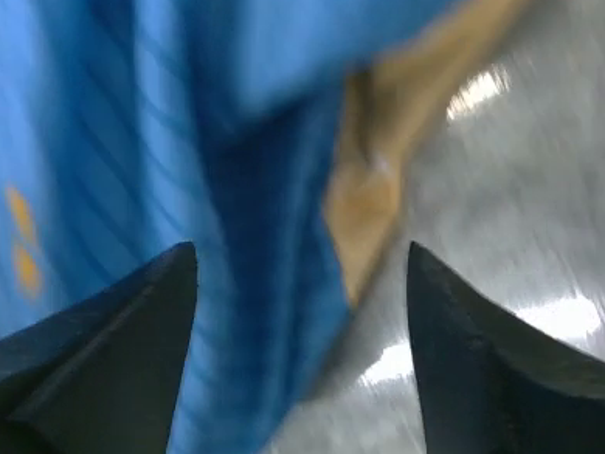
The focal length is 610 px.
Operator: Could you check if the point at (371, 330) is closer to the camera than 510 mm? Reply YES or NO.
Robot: YES
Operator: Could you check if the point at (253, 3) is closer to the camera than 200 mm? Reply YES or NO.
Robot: YES
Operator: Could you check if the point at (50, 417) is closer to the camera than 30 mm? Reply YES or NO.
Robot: NO
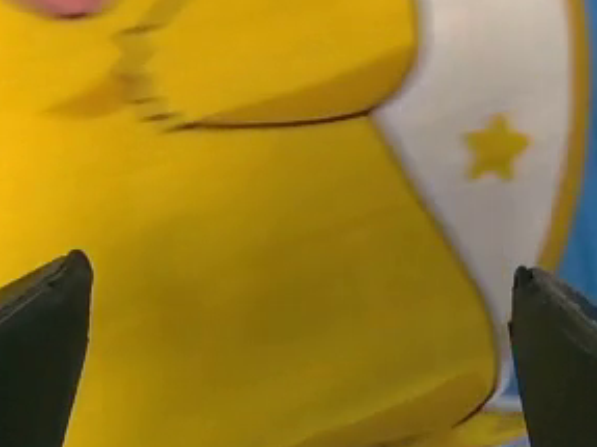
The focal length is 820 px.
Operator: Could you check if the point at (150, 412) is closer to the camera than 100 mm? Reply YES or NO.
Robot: NO
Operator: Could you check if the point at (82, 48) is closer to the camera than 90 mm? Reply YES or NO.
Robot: NO
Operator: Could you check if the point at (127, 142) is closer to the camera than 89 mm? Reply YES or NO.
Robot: NO
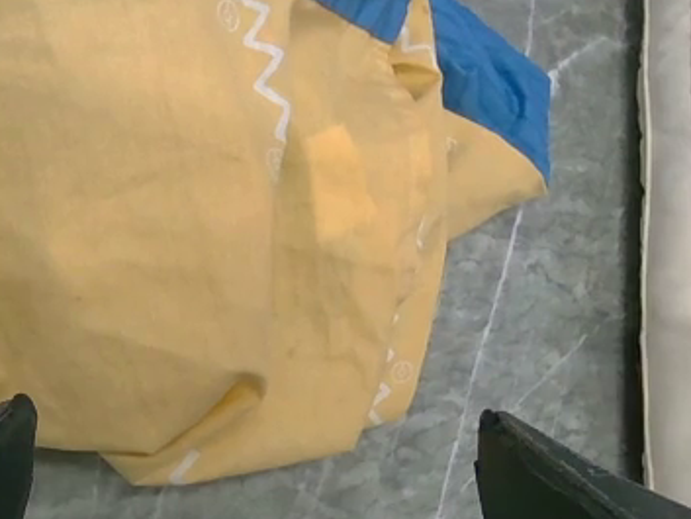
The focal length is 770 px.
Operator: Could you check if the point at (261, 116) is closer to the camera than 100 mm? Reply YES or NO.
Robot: NO
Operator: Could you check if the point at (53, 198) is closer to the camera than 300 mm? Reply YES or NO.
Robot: YES
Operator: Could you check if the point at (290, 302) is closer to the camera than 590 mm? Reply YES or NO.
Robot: YES
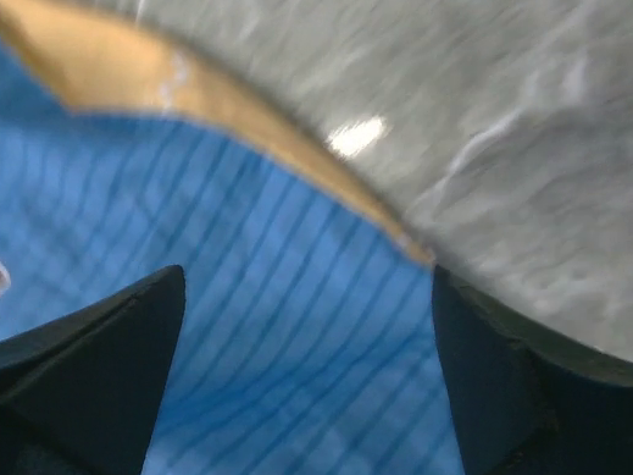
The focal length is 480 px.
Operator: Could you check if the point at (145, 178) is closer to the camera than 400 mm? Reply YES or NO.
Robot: YES
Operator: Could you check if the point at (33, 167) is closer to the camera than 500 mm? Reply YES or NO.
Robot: YES
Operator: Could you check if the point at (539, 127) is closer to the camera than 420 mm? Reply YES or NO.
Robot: YES
